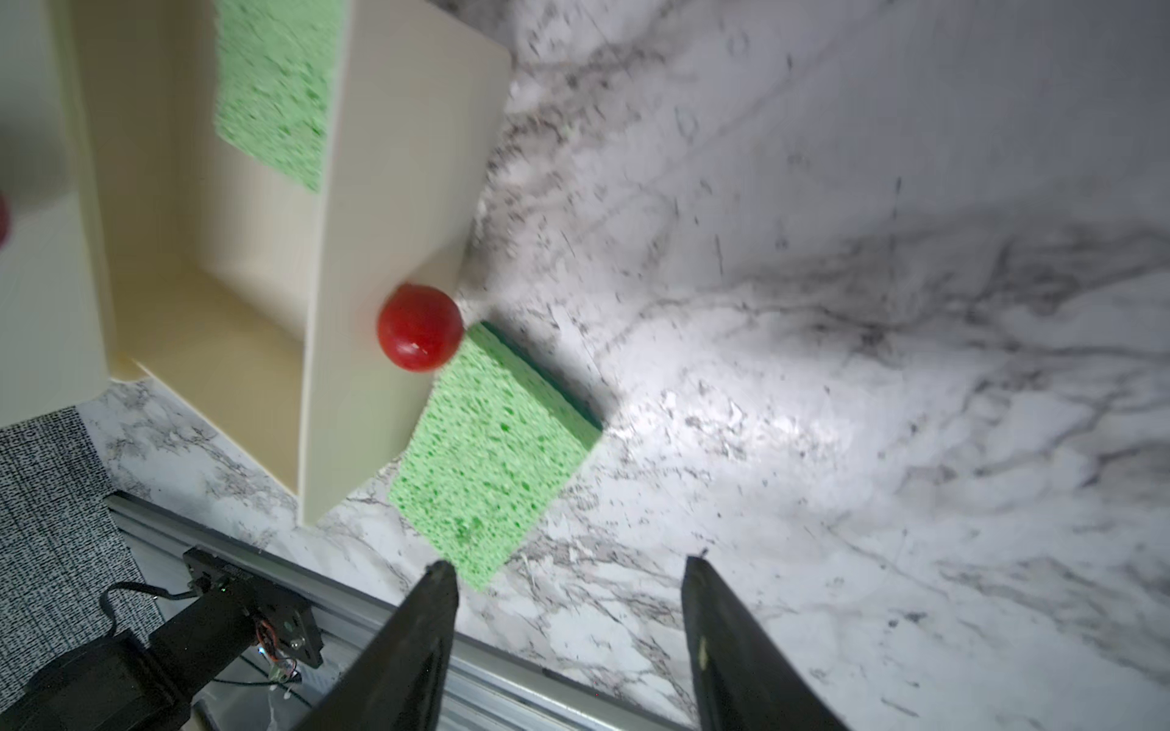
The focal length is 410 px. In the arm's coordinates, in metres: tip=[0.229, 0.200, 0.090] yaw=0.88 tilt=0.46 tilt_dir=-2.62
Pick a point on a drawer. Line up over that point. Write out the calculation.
Drawer: pixel (241, 275)
Where the gripper would land: (655, 432)
Gap right in the picture ≈ -0.247 m
Gap up in the picture ≈ 0.044 m
Picture right, in the arm's axes = (cos(yaw), sin(yaw)) = (cos(0.88), sin(0.88)) = (0.637, 0.771)
Picture up, in the arm's axes = (-sin(yaw), cos(yaw)) = (-0.771, 0.637)
Move = gap right · picture right + gap up · picture up = -0.247 · (0.637, 0.771) + 0.044 · (-0.771, 0.637) = (-0.191, -0.162) m
New position = tip + move = (0.229, 0.200) + (-0.191, -0.162) = (0.038, 0.038) m
Length of the move = √((-0.191)² + (-0.162)²) = 0.250 m
Lined up to begin with (within 0.02 m)? 0.250 ≥ 0.02, so no
